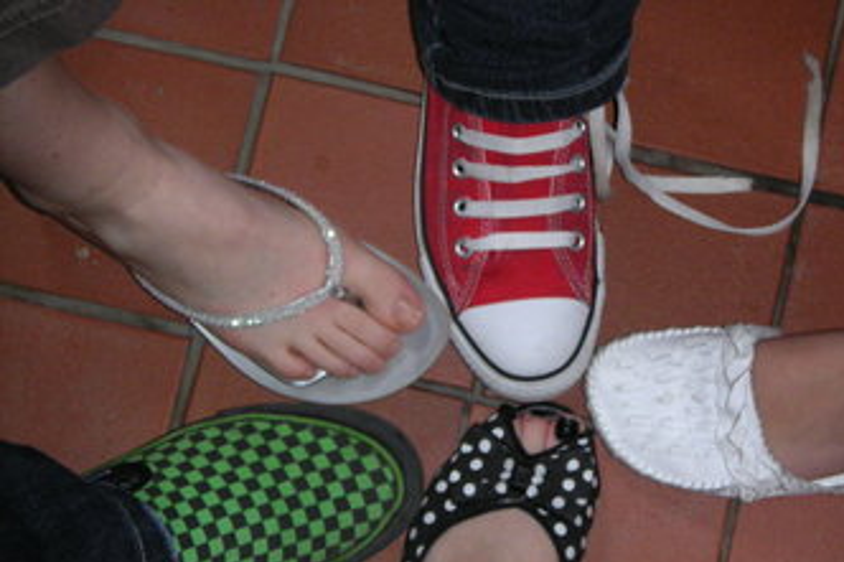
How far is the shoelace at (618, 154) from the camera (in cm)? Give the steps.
Endpoints: (454, 212), (820, 136)
Real size ≈ 20.6 cm
Size in the image = √((820 − 454)² + (212 − 136)²) = 374 px
Focal length ≈ 2010 px
Distance from the camera = focal length × real size / size in the image = 2010 × 20.6 / 374 = 110.7 cm
